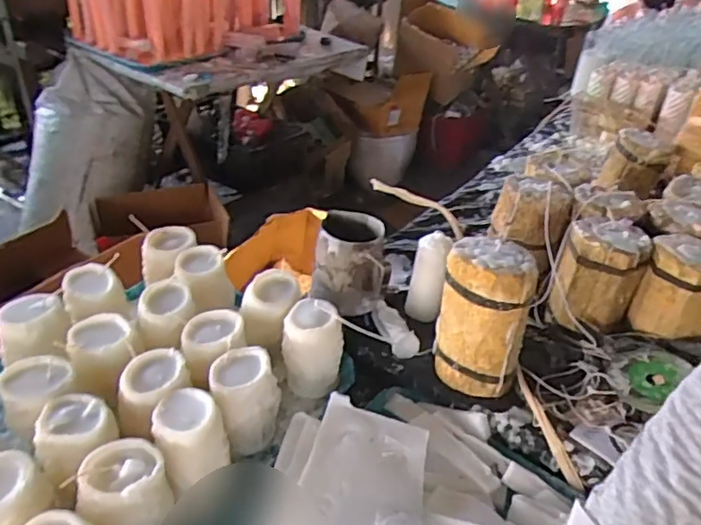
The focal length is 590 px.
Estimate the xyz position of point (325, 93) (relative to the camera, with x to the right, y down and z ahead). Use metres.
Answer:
(-0.095, -0.652, 2.259)

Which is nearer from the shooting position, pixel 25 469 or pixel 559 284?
pixel 25 469

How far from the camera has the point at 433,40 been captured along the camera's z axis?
2330 mm

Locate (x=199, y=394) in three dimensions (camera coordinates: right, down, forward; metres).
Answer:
(-0.145, 0.127, 0.561)

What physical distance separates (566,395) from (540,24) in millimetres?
2270

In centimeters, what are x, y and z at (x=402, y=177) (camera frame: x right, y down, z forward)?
(23.0, -37.1, 256.5)

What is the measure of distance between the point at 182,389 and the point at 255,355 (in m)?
0.08

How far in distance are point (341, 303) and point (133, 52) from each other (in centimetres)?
121.4

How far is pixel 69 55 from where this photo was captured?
172.1 centimetres

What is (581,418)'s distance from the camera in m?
0.64

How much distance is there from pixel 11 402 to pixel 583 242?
2.031 ft

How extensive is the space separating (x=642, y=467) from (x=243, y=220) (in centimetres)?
177.4

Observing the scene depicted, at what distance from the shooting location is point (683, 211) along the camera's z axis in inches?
29.72

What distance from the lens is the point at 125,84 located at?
5.915ft

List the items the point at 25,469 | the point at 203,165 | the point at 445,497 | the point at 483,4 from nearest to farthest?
the point at 25,469
the point at 445,497
the point at 203,165
the point at 483,4

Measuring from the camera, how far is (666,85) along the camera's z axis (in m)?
1.31

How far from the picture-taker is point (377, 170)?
2.45 m

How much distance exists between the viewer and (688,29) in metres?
1.67

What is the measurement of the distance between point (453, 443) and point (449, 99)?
2168mm

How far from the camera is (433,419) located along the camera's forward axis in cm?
64.4

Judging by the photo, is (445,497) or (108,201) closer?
(445,497)

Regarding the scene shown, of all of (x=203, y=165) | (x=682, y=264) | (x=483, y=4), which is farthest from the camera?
(x=483, y=4)

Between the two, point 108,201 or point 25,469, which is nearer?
point 25,469
